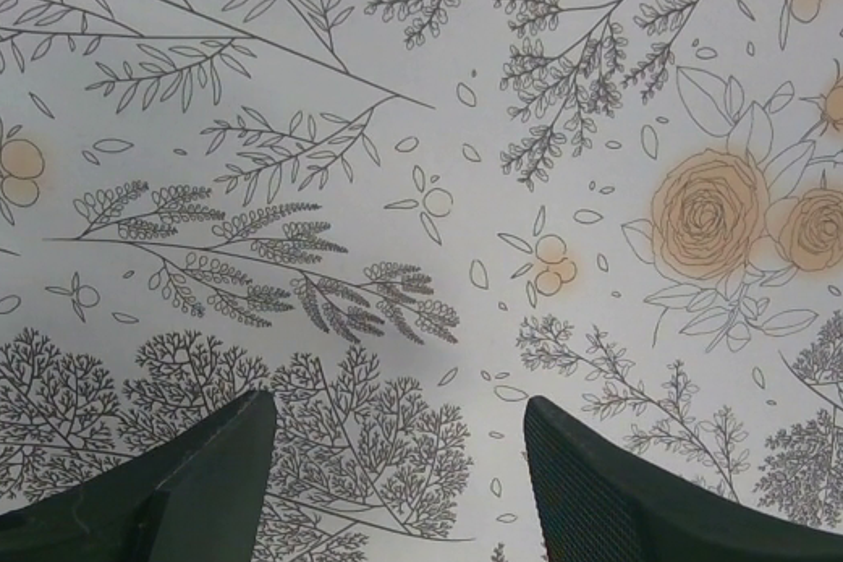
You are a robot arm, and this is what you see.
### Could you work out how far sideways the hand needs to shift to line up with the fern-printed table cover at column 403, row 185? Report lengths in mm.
2 millimetres right

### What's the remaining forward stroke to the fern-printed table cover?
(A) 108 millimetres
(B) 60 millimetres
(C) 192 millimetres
B

